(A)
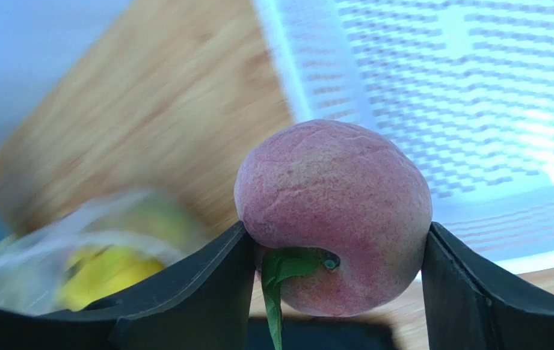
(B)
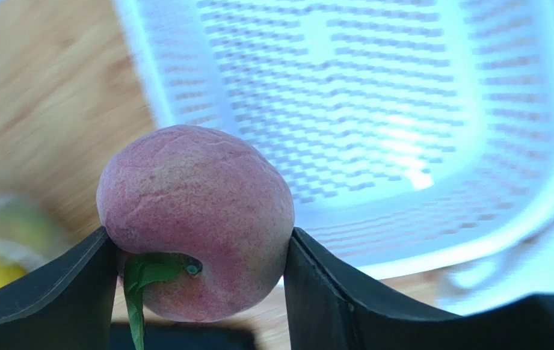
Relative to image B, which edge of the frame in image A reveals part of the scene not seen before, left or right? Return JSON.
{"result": "left"}
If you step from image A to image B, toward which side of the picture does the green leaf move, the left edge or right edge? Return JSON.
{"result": "left edge"}
